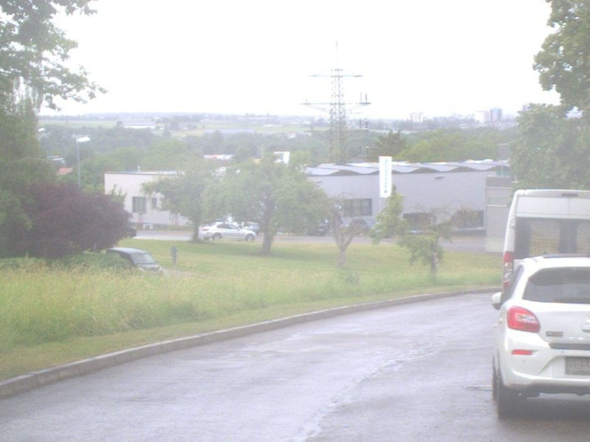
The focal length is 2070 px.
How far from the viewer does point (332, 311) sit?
4234cm

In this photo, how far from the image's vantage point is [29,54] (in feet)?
64.9

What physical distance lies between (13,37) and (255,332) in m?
11.4

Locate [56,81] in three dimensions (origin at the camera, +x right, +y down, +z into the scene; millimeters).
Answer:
(-2696, -1563, 23507)

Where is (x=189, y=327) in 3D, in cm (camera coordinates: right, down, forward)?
(-174, 173, 3402)

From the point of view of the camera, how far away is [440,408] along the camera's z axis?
64.6ft

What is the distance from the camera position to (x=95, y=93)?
23.7m

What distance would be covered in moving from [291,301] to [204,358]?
613 inches

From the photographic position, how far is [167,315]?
33.8 meters

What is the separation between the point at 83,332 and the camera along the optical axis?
92.5ft

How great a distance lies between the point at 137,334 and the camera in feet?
102

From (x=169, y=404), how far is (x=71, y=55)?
555 cm

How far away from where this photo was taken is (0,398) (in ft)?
64.8

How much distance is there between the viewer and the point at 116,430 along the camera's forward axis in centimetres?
1688

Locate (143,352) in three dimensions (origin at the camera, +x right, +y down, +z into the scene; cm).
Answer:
(-199, 172, 2725)
